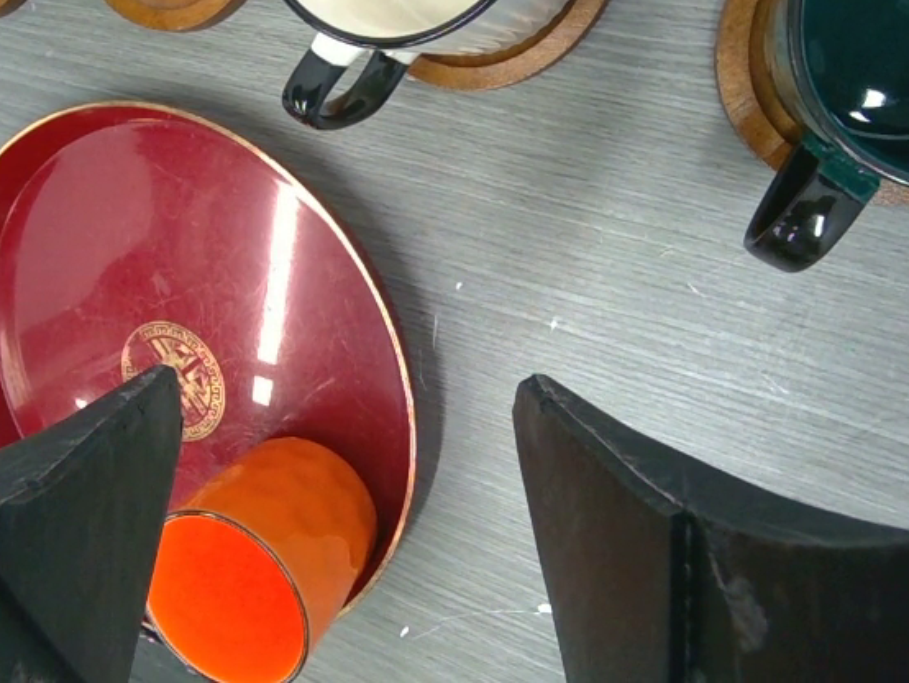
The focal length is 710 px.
* **TCP to the orange cup along tool axis (mm):** 24
* **left or right the orange cup:** left
